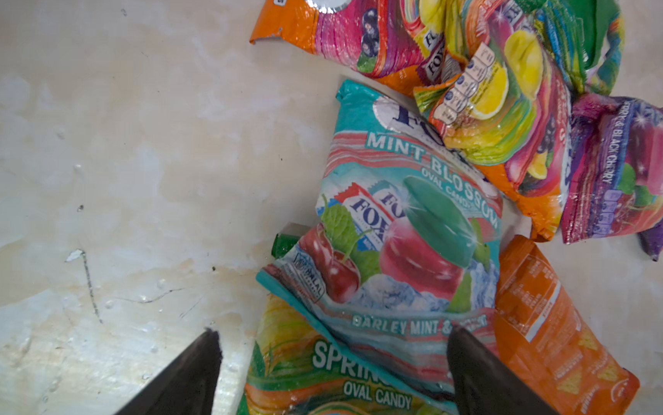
**How far is point (34, 273) to point (535, 337)?
A) 17.4 cm B) 27.8 cm**
B) 27.8 cm

**Given point (34, 273) and point (535, 337), return the one farther from the camera.
A) point (34, 273) B) point (535, 337)**
B) point (535, 337)

**Estimate how far from the lens point (340, 154) is.
A) 7.4 cm B) 4.5 cm C) 12.5 cm D) 20.8 cm**
C) 12.5 cm

**What depth would a depth sensor at the camera report for point (216, 209)?
A) 9.5 cm B) 14.5 cm**
B) 14.5 cm

**What's the distance to point (49, 355) from the camera position?
A) 24.6 cm B) 3.1 cm C) 6.1 cm D) 12.3 cm**
D) 12.3 cm

**Let me know the depth of point (222, 412).
A) 14.1 cm B) 29.0 cm**
A) 14.1 cm

**does point (259, 176) sit further than 30 cm away from the lens
A) Yes B) No**
B) No

